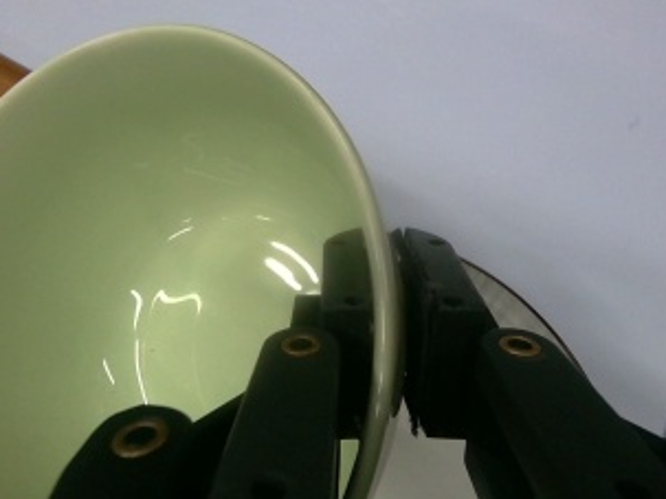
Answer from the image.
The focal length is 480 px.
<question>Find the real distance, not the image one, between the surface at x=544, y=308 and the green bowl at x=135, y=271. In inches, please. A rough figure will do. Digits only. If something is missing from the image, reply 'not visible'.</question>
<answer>6</answer>
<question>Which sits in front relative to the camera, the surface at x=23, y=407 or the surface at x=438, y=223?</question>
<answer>surface at x=23, y=407</answer>
